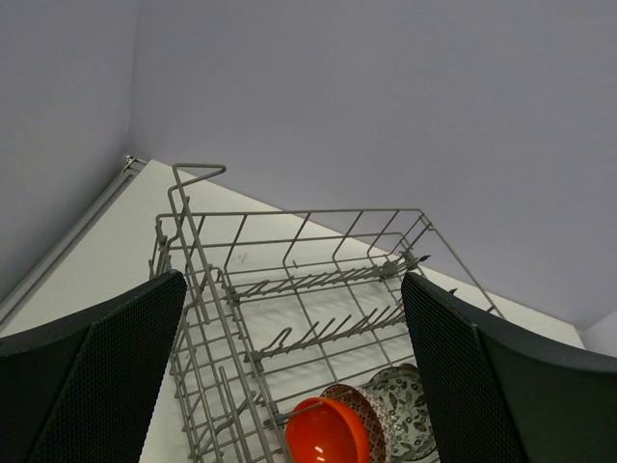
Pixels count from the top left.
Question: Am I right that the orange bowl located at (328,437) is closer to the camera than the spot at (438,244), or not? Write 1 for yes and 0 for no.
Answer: 1

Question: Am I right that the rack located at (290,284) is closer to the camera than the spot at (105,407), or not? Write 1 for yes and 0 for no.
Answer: 0

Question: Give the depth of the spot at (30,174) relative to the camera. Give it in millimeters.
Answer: 483 millimeters.

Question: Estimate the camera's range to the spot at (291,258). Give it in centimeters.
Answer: I'd say 72.6 centimeters.

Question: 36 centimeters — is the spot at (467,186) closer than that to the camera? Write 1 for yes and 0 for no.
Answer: 0

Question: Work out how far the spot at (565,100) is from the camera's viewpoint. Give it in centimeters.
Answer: Maybe 61.8 centimeters.

